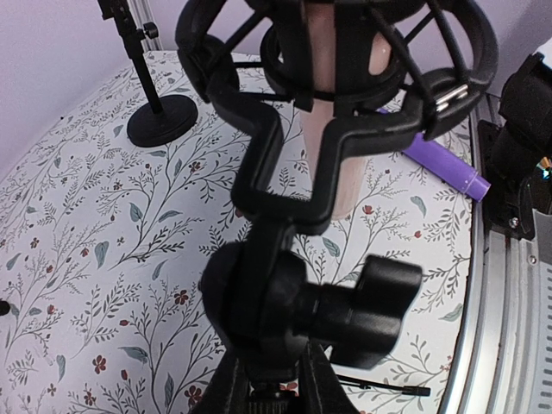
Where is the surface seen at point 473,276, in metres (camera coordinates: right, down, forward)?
(0.190, 0.070, 0.230)

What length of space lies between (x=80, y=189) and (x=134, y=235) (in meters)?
0.136

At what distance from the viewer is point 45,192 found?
0.349 m

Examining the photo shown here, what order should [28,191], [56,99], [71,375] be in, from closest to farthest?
1. [71,375]
2. [28,191]
3. [56,99]

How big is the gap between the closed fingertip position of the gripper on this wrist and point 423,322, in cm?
18.1

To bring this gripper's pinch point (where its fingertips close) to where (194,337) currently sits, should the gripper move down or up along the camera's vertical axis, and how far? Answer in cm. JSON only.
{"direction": "down", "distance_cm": 6.1}

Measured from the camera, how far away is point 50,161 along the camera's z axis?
1.290 feet

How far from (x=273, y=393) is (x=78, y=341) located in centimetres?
24.8

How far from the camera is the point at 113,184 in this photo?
13.46 inches

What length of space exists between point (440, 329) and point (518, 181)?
21.1cm

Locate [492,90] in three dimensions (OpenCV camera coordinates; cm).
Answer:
(40.3, -20.6, 40.9)

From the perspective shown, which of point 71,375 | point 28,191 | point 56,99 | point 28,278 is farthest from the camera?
point 56,99

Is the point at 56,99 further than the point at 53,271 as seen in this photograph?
Yes

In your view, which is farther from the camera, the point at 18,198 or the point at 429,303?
the point at 18,198

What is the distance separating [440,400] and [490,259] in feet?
0.486

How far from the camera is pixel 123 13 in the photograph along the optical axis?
26.7 centimetres

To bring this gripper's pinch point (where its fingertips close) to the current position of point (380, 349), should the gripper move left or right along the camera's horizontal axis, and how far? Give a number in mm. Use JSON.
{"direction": "right", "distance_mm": 20}

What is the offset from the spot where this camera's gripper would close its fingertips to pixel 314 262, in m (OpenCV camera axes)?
(0.036, 0.002, 0.165)

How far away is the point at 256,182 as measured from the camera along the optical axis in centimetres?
6.2

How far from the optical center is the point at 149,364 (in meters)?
0.210

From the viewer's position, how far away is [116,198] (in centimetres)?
32.6

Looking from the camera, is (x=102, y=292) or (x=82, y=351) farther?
(x=102, y=292)

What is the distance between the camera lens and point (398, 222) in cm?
27.5

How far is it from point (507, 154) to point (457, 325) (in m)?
0.206

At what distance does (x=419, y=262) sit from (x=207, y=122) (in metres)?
0.321

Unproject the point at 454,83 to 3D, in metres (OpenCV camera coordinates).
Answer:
(0.054, -0.036, 0.071)

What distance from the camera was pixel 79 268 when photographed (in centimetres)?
27.0
